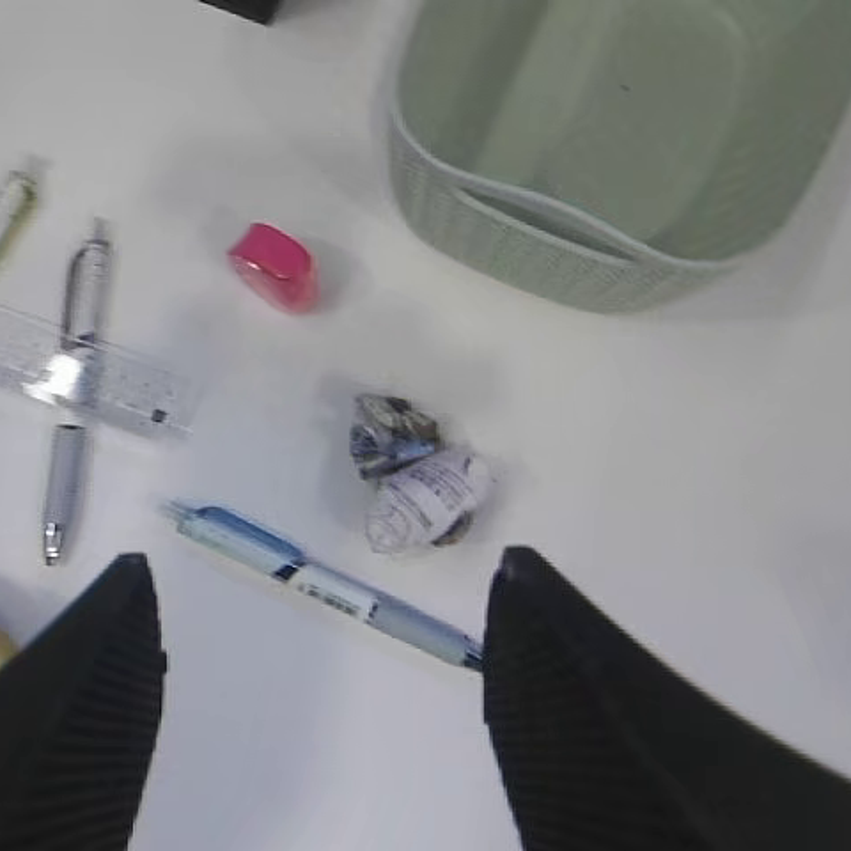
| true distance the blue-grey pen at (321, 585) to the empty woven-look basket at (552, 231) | 0.158 m |
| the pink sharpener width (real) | 0.042 m |
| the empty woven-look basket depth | 0.306 m |
